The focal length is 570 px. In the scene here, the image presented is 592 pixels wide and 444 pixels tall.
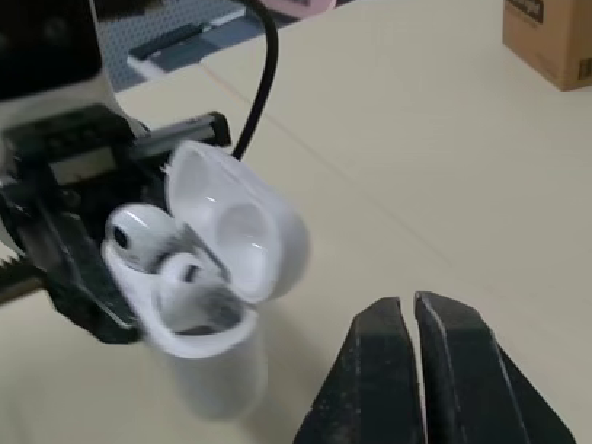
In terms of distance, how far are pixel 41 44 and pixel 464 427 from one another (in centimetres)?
17.4

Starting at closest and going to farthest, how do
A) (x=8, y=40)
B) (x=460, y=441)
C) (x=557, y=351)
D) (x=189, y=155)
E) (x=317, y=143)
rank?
1. (x=460, y=441)
2. (x=189, y=155)
3. (x=8, y=40)
4. (x=557, y=351)
5. (x=317, y=143)

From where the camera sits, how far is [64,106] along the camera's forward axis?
0.659ft

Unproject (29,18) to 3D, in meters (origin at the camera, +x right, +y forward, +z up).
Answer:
(-0.076, 0.177, 0.059)

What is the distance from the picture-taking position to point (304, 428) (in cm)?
6.6

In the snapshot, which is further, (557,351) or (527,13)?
(527,13)

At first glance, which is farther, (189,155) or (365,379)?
(189,155)

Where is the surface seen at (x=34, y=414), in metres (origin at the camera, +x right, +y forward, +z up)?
(-0.155, 0.350, -0.115)

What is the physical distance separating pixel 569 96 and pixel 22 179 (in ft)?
1.626

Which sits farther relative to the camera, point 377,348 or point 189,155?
point 189,155

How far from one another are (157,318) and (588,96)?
525 millimetres

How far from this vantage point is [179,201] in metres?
0.130

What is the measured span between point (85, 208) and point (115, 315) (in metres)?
0.064

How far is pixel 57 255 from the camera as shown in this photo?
0.173 metres

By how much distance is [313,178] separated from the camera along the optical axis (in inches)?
19.79

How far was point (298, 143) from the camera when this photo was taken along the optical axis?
549 mm

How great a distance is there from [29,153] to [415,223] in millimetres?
297

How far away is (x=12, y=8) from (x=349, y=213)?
0.310 m

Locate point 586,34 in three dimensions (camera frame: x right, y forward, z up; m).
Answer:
(0.266, 0.502, 0.173)

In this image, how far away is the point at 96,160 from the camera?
19.7 centimetres

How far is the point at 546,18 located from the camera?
0.529m

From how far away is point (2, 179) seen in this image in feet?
0.636

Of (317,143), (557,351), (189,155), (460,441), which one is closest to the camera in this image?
(460,441)
